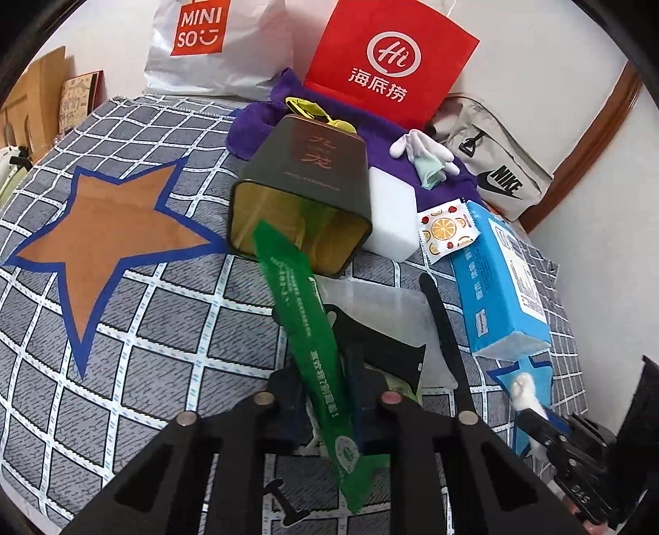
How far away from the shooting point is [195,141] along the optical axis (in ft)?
0.691

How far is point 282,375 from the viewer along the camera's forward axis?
0.097 metres

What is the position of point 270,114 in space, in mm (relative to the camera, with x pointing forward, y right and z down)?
(222, -59, -185)

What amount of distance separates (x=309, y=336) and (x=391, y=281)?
0.115 metres

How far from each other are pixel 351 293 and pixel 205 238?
0.108 m

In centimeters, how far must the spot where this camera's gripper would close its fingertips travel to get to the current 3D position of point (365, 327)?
2.8

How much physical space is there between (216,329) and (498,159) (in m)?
0.534

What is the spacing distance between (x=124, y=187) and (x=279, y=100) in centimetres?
21.1

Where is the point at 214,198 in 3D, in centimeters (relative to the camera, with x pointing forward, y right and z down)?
(17.6, -8.6, -6.8)

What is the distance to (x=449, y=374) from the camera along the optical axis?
6.71 inches

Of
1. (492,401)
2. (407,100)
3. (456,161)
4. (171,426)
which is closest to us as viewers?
(171,426)

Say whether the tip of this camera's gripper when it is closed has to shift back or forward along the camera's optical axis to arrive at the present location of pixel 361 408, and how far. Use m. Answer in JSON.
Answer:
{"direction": "back", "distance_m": 0.054}

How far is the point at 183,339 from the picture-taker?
119 millimetres

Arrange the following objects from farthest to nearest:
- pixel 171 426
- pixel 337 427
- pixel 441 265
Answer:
1. pixel 441 265
2. pixel 337 427
3. pixel 171 426

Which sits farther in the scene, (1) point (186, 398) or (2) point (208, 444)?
(1) point (186, 398)

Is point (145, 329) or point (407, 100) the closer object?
point (145, 329)

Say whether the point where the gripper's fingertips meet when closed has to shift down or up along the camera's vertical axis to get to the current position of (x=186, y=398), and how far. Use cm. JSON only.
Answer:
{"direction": "down", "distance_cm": 2.2}

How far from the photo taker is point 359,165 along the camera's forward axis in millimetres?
162

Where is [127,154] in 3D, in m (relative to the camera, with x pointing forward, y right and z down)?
(0.169, -0.199, -0.132)

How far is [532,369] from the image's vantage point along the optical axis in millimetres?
219

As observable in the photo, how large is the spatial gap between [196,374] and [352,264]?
0.134m

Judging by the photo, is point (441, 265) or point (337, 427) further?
point (441, 265)

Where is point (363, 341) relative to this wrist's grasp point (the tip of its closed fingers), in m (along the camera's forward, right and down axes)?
(0.005, 0.021, -0.004)

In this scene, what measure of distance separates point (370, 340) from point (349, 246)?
0.056m

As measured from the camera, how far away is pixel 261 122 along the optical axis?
7.79 inches

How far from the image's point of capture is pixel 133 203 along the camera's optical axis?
0.148 meters

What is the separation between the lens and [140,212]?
0.147 meters
